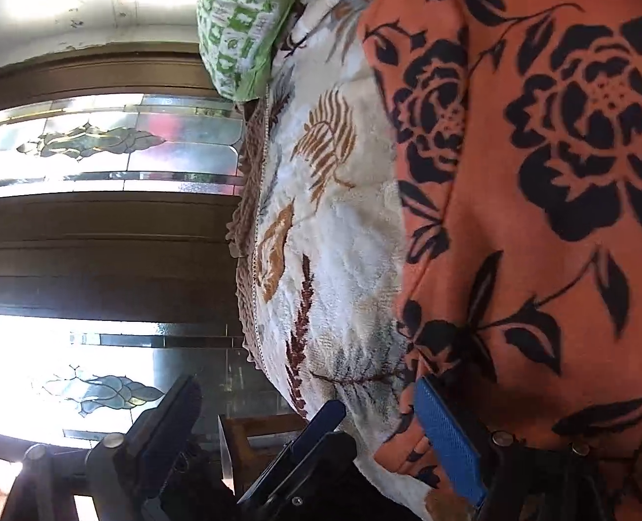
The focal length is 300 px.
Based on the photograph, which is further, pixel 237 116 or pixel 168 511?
pixel 237 116

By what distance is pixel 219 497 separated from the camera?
15.2 cm

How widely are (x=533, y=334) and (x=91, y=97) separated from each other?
1.218 m

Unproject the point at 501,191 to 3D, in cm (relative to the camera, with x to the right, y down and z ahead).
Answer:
(5.6, -2.3, 8.0)

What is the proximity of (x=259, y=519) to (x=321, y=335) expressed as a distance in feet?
0.585

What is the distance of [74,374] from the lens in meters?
0.710

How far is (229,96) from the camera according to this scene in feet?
1.677

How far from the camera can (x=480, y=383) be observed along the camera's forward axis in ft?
0.280

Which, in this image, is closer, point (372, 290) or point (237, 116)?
point (372, 290)

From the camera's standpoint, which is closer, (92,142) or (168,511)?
(168,511)

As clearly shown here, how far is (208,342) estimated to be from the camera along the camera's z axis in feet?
3.070

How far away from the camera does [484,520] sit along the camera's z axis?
0.039 m

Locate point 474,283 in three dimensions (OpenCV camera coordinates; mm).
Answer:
(50, 6, 89)

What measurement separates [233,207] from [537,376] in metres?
0.960

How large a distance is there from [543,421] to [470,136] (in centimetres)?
9.5

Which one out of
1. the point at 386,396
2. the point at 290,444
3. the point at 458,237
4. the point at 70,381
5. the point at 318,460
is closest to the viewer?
the point at 458,237

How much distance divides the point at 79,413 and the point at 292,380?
96.3 cm

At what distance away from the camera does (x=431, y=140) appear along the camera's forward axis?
104 mm

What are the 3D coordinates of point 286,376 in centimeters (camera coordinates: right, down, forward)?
(-4.3, 14.8, 36.3)

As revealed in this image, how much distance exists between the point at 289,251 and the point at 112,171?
810 mm

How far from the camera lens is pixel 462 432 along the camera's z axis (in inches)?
2.74

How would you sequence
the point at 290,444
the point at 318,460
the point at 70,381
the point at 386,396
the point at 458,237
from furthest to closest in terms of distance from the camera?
the point at 70,381 → the point at 290,444 → the point at 386,396 → the point at 318,460 → the point at 458,237

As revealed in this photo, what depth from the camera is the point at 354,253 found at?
0.213 meters
